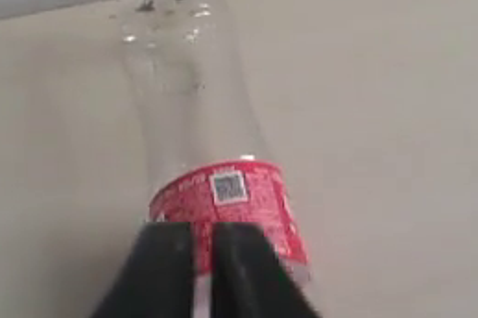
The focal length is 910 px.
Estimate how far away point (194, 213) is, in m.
0.37
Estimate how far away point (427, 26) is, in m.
0.51
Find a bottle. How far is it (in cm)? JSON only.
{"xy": [211, 171], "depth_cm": 38.5}
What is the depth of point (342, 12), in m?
0.51
